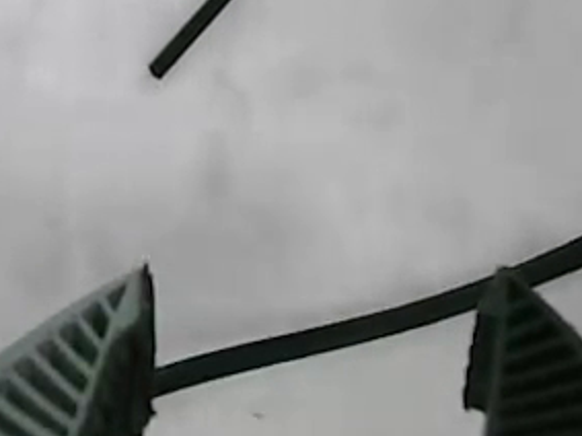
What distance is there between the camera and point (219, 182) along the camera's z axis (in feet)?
0.52

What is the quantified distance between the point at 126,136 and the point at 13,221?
25mm

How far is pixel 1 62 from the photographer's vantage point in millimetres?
159

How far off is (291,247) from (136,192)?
0.03m

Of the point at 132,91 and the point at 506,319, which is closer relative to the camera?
the point at 506,319

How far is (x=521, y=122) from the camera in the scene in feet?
0.51

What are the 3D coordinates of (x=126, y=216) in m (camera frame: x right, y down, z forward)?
(-0.028, 0.000, 0.159)

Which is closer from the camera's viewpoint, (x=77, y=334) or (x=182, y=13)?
(x=77, y=334)

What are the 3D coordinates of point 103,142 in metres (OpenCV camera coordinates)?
(-0.032, -0.013, 0.159)

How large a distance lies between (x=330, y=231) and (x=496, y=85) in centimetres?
3.6

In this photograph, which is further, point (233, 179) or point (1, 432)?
point (233, 179)

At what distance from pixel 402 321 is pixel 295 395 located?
2.2 cm

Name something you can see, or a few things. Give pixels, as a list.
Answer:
- black cable (311, 338)

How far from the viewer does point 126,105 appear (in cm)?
15.8

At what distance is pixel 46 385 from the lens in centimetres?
10.4

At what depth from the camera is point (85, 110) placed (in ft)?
0.52

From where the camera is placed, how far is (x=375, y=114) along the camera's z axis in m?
0.16

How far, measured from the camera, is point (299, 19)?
156mm
